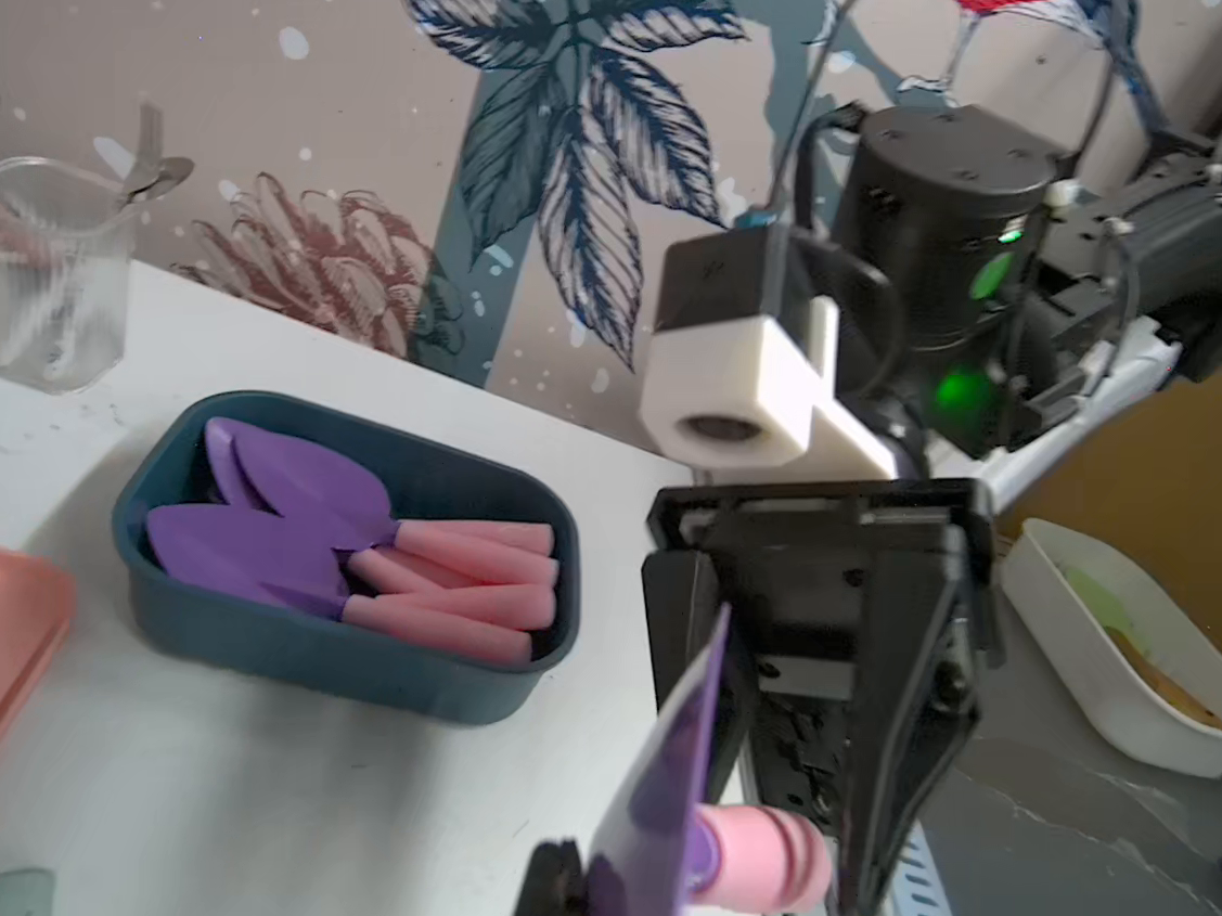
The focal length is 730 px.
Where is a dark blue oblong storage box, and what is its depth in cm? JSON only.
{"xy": [334, 657], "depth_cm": 36.4}
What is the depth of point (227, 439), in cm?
43.9
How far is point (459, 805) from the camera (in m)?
0.378
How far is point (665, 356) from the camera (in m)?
0.170
